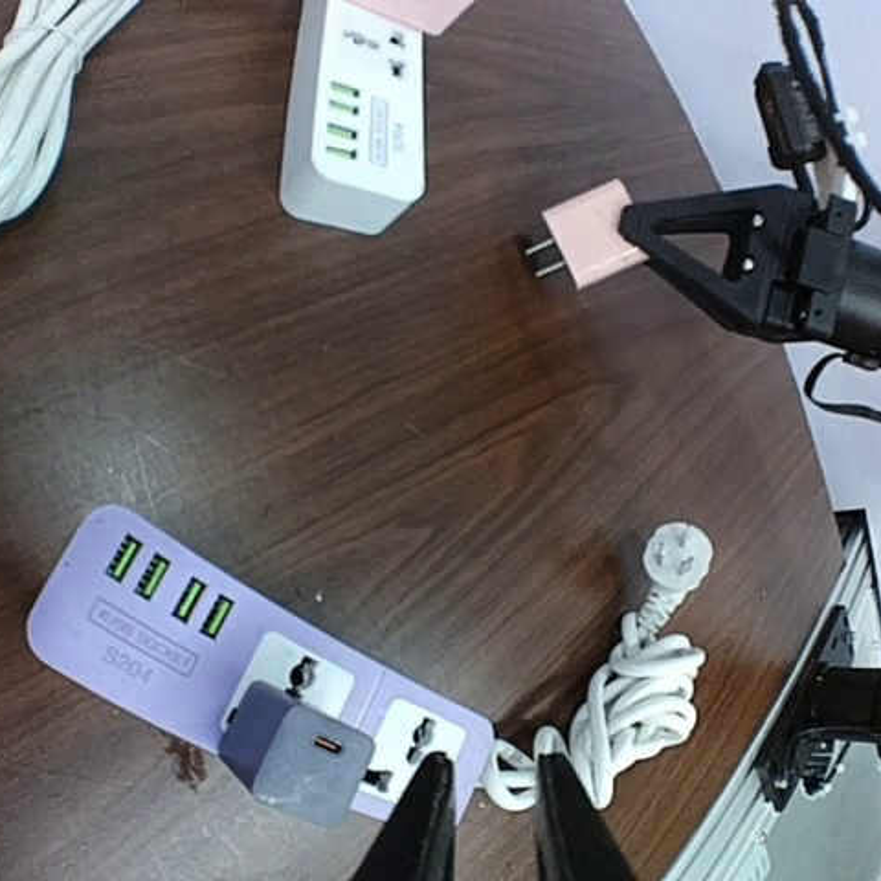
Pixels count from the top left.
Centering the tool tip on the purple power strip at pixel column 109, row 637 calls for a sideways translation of 10 cm left.
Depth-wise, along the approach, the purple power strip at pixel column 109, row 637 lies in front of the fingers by 4 cm.
